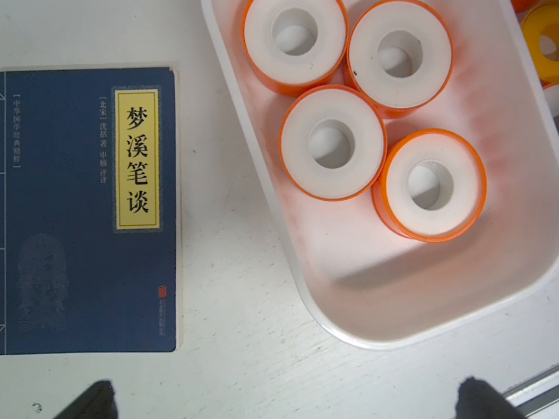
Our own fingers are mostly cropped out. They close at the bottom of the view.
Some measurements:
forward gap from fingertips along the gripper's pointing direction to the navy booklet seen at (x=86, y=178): 16.5 cm.
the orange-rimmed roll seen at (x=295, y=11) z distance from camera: 23.8 cm.
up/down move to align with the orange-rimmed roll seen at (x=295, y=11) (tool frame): Up by 8.4 cm.
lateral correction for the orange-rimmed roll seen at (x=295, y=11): Left by 0.2 cm.
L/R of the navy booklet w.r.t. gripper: Left.
